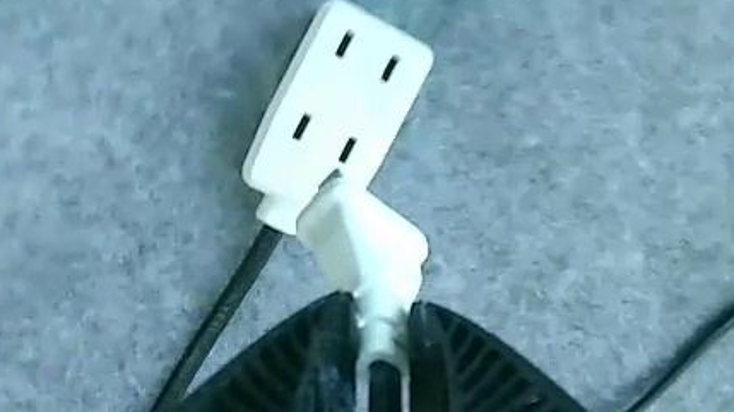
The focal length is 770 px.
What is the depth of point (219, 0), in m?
0.19
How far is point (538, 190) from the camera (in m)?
0.21
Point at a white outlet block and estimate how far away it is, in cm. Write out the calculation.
Position in the image: (343, 98)
Edges: (276, 228), (382, 23)
Size in pixels = √((382 - 276)² + (228 - 23)²) = 231 px
Real size ≈ 5.5 cm
Distance = focal length · real size / size in pixels = 770 · 5.5 / 231 = 18.3 cm
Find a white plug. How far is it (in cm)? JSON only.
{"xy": [370, 248], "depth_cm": 13.6}
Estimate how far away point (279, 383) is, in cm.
10.2
